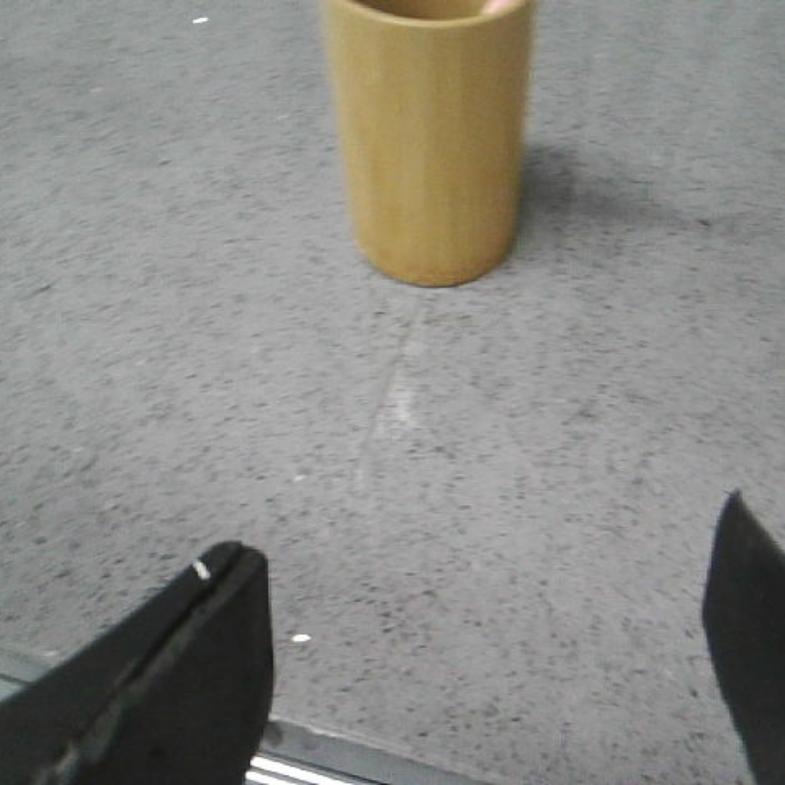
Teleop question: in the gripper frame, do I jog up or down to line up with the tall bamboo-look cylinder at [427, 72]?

up

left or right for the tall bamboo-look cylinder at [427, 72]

left

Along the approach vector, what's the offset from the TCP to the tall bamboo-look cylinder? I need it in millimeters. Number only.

203

